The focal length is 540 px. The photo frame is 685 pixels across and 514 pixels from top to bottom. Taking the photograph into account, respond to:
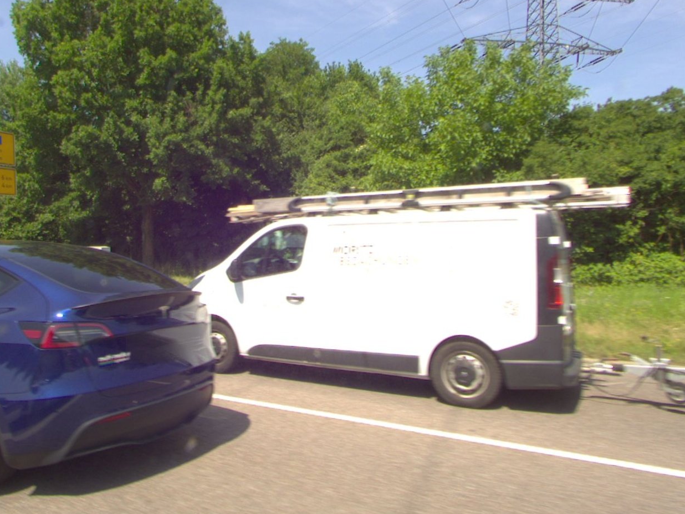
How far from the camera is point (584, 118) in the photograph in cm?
1864

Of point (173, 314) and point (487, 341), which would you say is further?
point (487, 341)

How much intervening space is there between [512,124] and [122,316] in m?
15.9

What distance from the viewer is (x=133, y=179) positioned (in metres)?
24.9

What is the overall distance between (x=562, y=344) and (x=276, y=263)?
3304 mm

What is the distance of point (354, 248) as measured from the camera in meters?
5.92

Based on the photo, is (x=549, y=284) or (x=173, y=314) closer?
(x=173, y=314)

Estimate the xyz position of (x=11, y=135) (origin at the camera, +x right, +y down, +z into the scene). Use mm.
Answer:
(-12547, -4449, 19150)

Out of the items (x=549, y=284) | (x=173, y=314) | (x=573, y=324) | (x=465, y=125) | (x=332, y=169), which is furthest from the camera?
(x=332, y=169)

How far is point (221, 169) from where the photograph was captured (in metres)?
20.5

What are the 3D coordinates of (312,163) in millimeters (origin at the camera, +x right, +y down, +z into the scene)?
(-1450, -4178, 25243)

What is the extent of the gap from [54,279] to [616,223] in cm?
1701

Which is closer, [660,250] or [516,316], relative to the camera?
[516,316]

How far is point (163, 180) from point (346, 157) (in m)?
8.33

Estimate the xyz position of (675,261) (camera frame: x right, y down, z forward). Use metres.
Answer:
(8.85, 0.10, 15.96)

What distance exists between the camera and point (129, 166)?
69.8 ft

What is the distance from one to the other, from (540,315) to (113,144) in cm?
1920

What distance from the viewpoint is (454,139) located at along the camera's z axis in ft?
54.1

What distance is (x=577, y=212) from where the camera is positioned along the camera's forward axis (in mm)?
6670

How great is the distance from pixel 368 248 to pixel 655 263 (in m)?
13.2

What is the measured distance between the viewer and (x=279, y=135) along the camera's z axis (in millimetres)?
22359

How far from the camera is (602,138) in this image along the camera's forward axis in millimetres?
17423

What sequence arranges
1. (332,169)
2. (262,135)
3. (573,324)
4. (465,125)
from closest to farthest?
(573,324) → (465,125) → (262,135) → (332,169)
